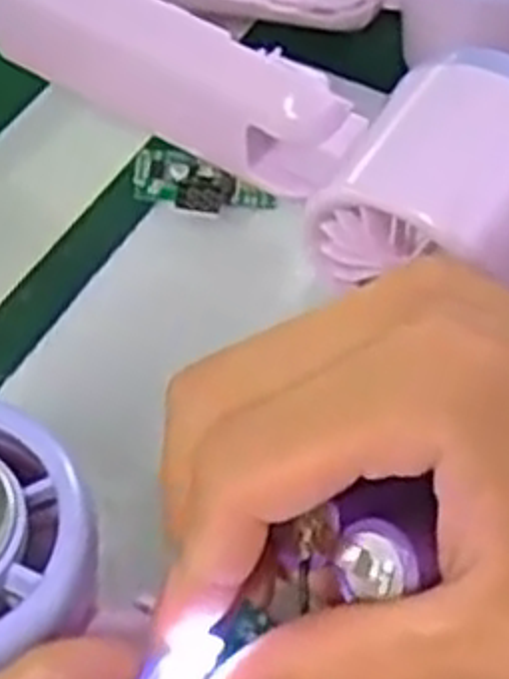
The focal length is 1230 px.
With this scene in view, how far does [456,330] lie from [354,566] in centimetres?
4.9

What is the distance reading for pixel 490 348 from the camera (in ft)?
0.649

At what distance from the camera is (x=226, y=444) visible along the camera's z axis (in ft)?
0.684

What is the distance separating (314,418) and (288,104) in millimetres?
117

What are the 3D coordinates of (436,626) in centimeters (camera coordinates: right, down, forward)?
(3.0, 4.7, 20.3)

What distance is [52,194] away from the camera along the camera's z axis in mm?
351

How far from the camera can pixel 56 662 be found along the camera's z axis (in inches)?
8.17

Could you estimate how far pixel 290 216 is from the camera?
12.79 inches

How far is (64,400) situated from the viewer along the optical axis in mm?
300

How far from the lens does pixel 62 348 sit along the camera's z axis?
12.30 inches

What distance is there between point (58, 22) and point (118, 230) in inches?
2.25

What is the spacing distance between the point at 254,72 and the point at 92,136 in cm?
7.4

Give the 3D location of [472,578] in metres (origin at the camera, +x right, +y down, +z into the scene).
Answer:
(0.036, 0.039, 0.202)

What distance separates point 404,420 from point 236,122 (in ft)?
0.429

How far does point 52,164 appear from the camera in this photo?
35.3 cm

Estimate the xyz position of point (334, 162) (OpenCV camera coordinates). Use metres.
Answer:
(0.019, -0.043, 0.298)

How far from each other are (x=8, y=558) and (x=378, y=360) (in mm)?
75

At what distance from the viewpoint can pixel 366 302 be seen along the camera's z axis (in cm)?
21.4
